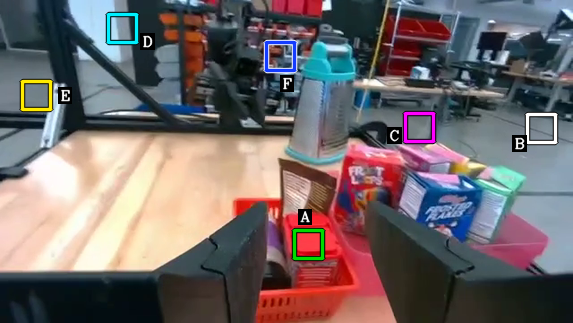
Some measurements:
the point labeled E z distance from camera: 339 cm
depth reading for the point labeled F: 230 cm
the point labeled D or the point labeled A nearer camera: the point labeled A
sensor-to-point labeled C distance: 428 cm
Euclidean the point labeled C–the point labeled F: 284 cm
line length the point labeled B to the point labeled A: 617 cm
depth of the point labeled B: 474 cm
